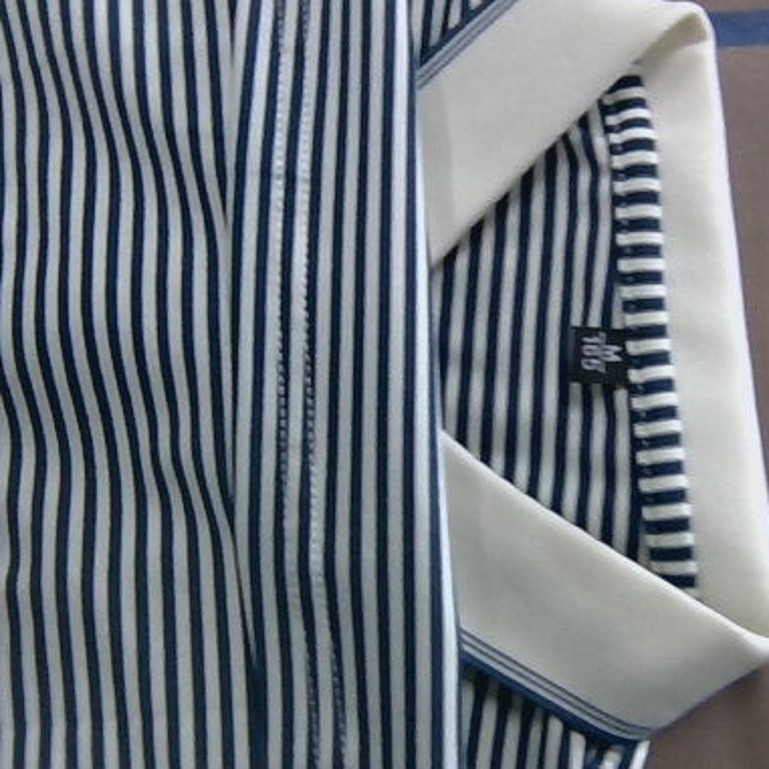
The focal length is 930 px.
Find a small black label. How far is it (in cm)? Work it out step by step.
Position in the image: (596, 346)
Edges: (598, 327), (598, 382)
Size in pixels = 382 − 327 = 55 px
Actual size ≈ 1.3 cm
Distance from the camera = focal length × actual size / size in pixels = 930 × 1.3 / 55 = 22.0 cm
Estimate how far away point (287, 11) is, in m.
0.238
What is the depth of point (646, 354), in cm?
22.7
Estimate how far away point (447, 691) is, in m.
0.213
